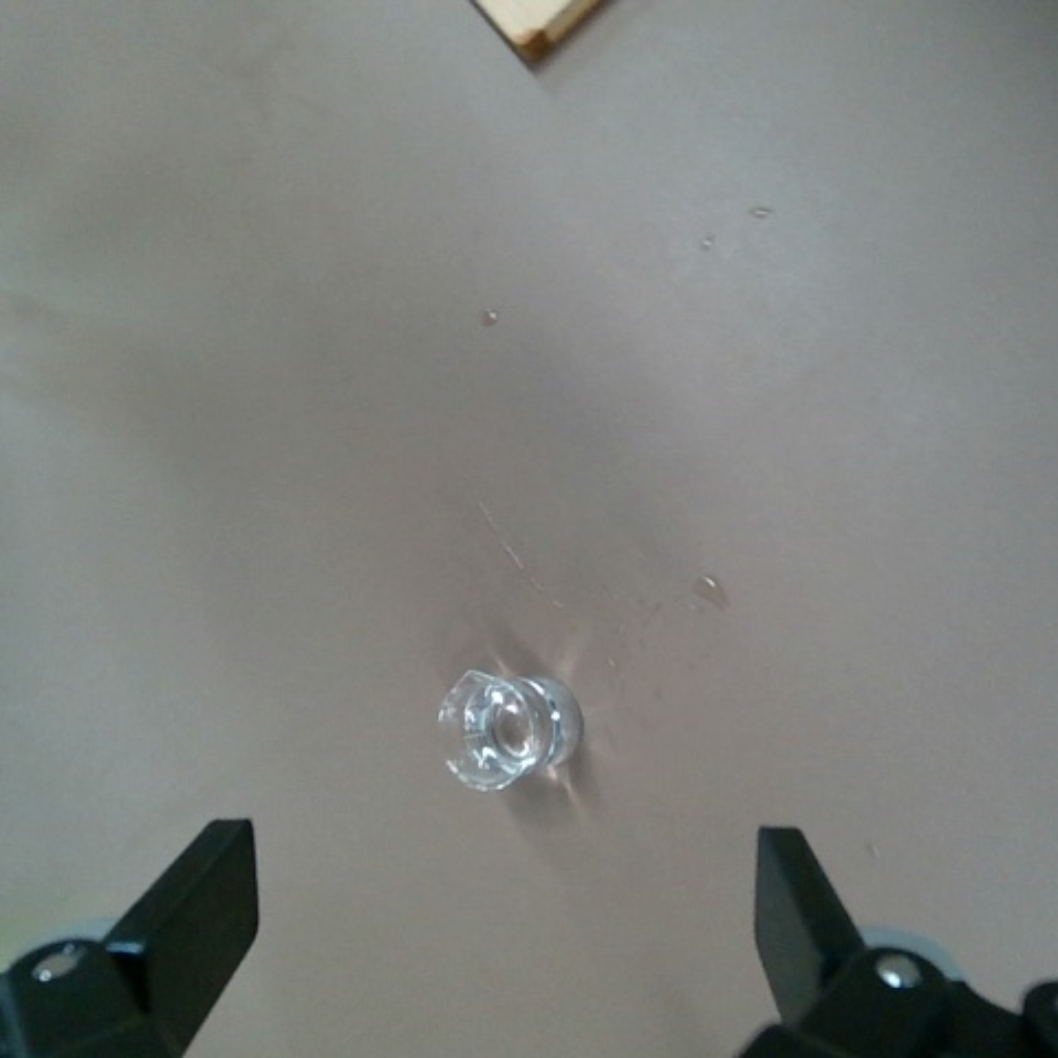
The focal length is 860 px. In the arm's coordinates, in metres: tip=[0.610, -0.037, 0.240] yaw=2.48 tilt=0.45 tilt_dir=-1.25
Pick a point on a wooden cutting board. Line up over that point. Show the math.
Wooden cutting board: pixel (536, 38)
Spot straight below the gripper: (742, 725)
Error right in the image ≈ -0.096 m
Error up in the image ≈ 0.364 m
Image right, in the arm's axes = (cos(yaw), sin(yaw)) = (cos(2.48), sin(2.48)) = (-0.789, 0.614)
Image up, in the arm's axes = (-sin(yaw), cos(yaw)) = (-0.614, -0.789)
Move = error right × image right + error up × image up = -0.096 × (-0.789, 0.614) + 0.364 × (-0.614, -0.789) = (-0.148, -0.346) m
Goal = tip + move = (0.610, -0.037) + (-0.148, -0.346) = (0.462, -0.383) m
Length of the move = √((-0.148)² + (-0.346)²) = 0.376 m
Lined up before moving (within 0.02 m)? 0.376 ≥ 0.02, so no
